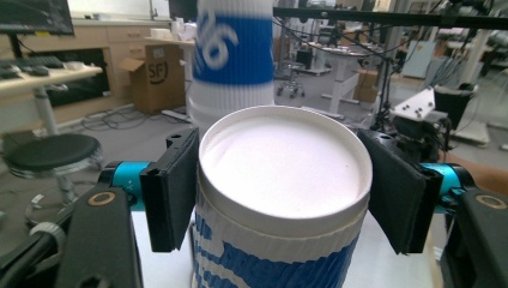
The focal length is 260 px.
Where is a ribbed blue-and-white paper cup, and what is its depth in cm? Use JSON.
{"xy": [286, 166], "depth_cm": 9.1}
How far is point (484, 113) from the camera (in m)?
3.294
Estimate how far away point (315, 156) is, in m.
0.095
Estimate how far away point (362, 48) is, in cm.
166.2
